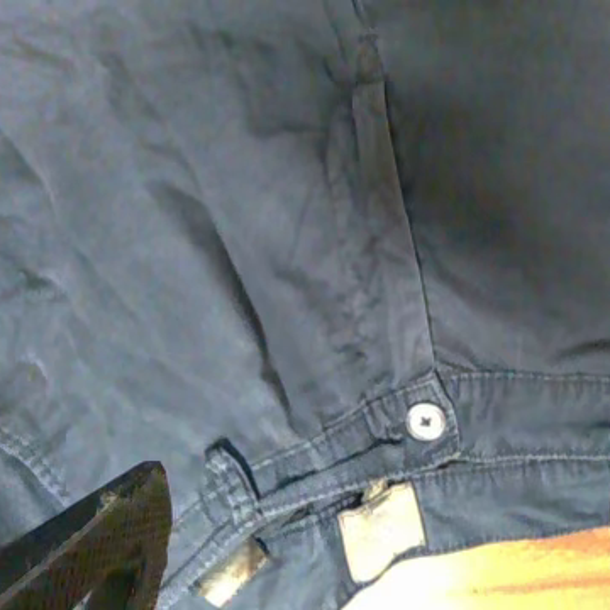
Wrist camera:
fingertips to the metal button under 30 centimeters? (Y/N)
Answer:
Y
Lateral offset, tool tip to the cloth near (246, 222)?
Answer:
6.6 centimeters left
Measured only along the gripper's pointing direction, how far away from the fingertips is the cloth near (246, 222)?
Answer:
17.3 centimeters
